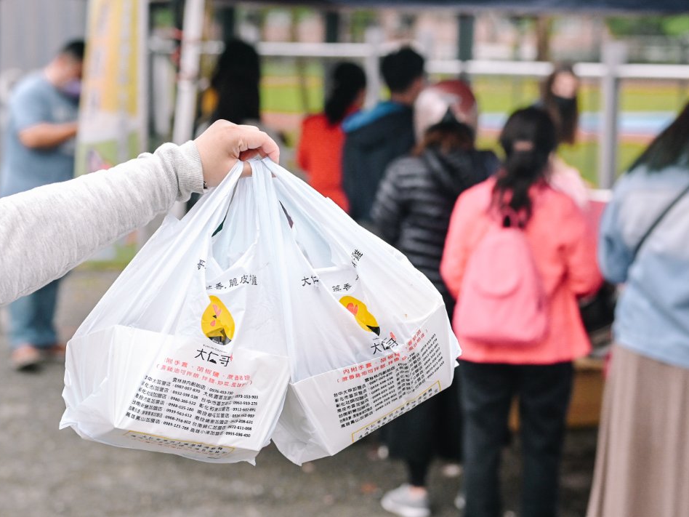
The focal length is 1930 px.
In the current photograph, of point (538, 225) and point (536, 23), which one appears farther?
point (536, 23)

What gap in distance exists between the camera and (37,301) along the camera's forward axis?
12.3 meters

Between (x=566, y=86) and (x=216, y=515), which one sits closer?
(x=216, y=515)

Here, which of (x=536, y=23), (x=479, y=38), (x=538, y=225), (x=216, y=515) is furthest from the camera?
(x=479, y=38)

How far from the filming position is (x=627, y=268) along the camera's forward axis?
20.9ft

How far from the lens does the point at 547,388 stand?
6982 mm

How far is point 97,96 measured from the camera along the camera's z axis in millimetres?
8905

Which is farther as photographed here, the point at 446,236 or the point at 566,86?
the point at 566,86

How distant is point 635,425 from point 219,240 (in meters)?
2.90

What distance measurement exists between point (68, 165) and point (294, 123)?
22.9 metres

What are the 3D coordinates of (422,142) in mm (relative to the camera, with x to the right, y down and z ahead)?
(314, -464, 7762)

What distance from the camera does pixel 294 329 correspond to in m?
3.52

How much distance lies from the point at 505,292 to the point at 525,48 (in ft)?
145

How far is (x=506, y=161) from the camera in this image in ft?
22.7

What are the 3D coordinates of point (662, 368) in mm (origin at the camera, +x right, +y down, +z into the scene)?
(994, 343, 6048)

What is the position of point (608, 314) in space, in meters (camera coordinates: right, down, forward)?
(1.16, 0.25, 8.50)

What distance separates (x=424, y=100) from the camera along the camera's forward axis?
26.8ft

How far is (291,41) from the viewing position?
39967mm

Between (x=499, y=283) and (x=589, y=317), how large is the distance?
81.2 inches

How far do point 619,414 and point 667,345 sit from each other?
537 mm

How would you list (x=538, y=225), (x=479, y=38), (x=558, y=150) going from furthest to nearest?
(x=479, y=38) → (x=558, y=150) → (x=538, y=225)

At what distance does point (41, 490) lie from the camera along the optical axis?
28.3 feet

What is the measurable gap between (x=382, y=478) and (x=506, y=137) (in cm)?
256
